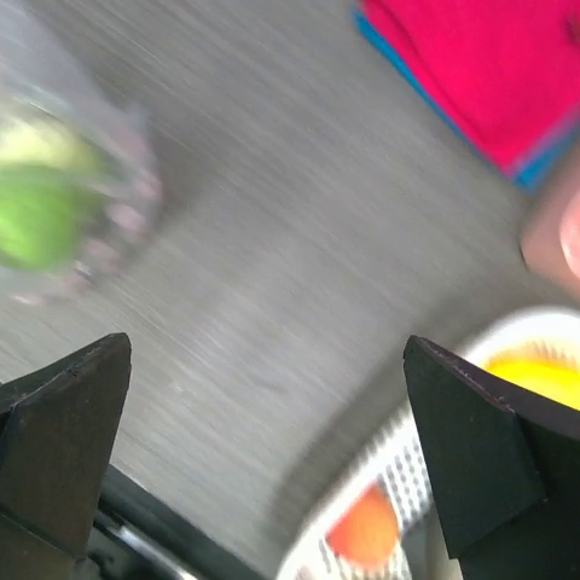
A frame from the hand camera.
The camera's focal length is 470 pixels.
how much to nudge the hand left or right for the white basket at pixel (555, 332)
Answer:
23 cm right.
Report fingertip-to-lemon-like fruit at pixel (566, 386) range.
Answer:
35 cm.
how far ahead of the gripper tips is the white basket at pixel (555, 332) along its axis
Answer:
13 cm.
